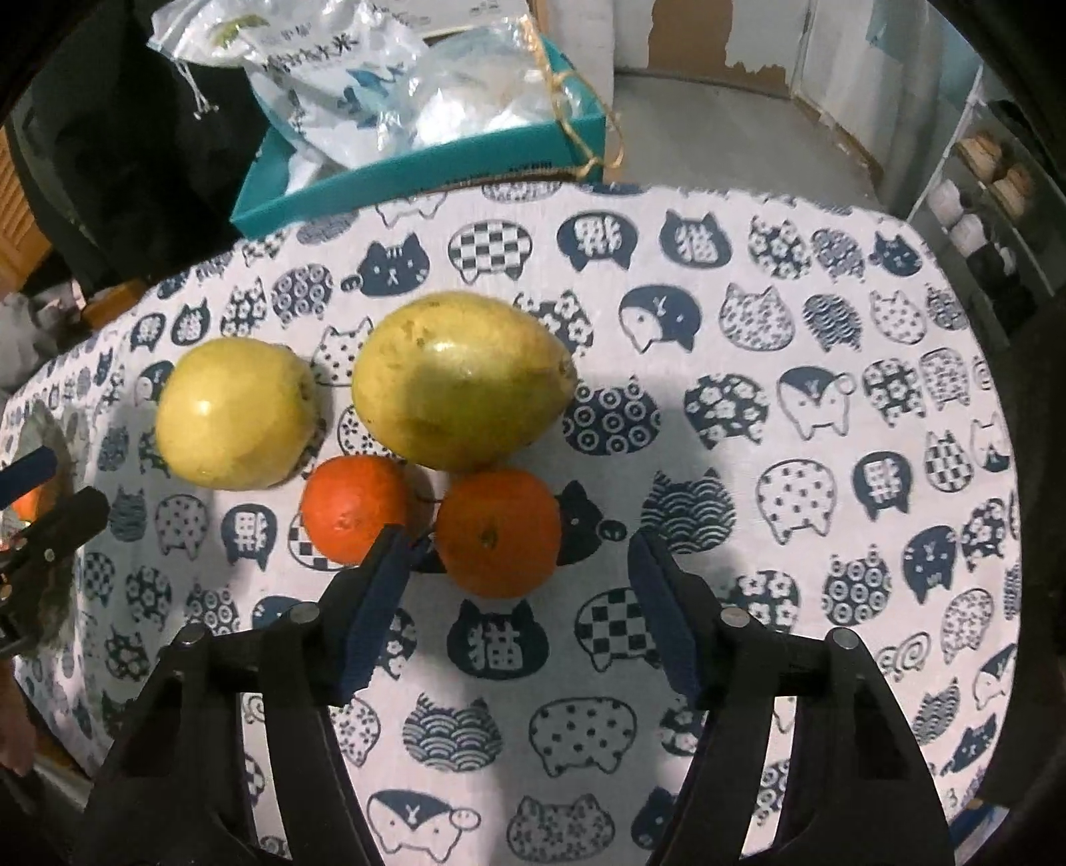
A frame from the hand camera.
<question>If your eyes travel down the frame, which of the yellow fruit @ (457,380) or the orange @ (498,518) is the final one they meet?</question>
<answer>The orange</answer>
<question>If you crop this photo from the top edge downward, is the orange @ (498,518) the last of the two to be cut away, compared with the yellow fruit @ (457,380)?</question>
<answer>Yes</answer>
